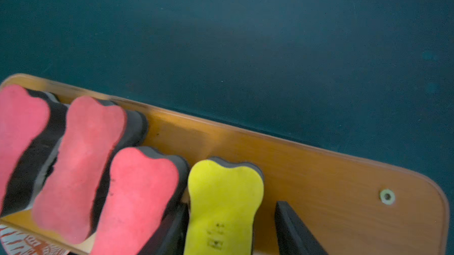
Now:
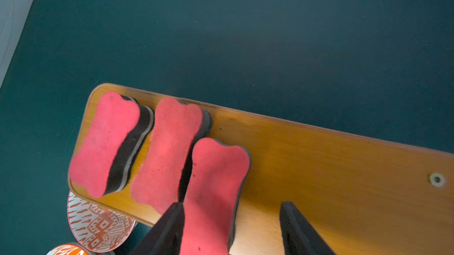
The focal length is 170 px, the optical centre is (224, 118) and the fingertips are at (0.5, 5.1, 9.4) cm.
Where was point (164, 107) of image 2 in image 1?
[79, 108]
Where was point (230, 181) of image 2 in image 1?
[154, 201]
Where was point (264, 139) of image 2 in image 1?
[206, 148]
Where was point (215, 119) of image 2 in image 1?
[152, 123]
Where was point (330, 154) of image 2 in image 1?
[278, 166]
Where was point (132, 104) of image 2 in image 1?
[41, 103]
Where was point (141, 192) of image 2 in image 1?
[46, 214]
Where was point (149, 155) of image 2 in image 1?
[58, 168]
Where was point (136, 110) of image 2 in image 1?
[45, 110]
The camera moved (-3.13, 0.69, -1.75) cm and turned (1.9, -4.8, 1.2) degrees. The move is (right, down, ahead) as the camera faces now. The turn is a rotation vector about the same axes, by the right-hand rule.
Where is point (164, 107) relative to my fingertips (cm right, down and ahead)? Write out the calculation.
In image 1: (79, 108)
Lens distortion: small
With the camera's turn undone = (79, 108) rotated by (-1.9, 4.8, -1.2) degrees = (102, 117)
Shift in x = 102 - 164 = -62 px
Pixels from centre = 102 - 224 = -122 px
Depth = (focal length · move right - pixels from centre · move ahead) / shift = (170 · (-3.13) - (-122) · (-1.75)) / (-62) = (-532.1 - 213.5) / (-62) = -745.6 / (-62) = 12.0 cm
Right of the camera = (x - centre x) · depth / focal length = (164 - 224) · 12.0 / 170 = -4.2 cm
Down from the camera = (y - centre y) · depth / focal length = (107 - 118) · 12.0 / 170 = -0.8 cm
From the fingertips = (right, down, depth) - fingertips = (-4.2, -0.8, 12.0) - (0.5, 5.1, 9.4) = (-4.7, -5.9, 2.6) cm
Between the fingers? no
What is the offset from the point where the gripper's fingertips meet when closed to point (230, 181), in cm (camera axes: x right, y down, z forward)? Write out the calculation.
In image 1: (154, 201)
Lens distortion: small
With the camera's turn undone = (154, 201) rotated by (-1.9, 4.8, -1.2) degrees = (171, 207)
Shift in x = 171 - 230 = -59 px
Pixels from centre = 171 - 224 = -53 px
Depth = (focal length · move right - pixels from centre · move ahead) / shift = (170 · (-3.13) - (-53) · (-1.75)) / (-59) = (-532.1 - 92.75) / (-59) = -624.85 / (-59) = 10.6 cm
Right of the camera ≈ 0.4 cm
Down from the camera ≈ 3.6 cm
From the fingertips = (right, down, depth) - fingertips = (0.4, 3.6, 10.6) - (0.5, 5.1, 9.4) = (-0.1, -1.5, 1.2) cm
Between the fingers? no
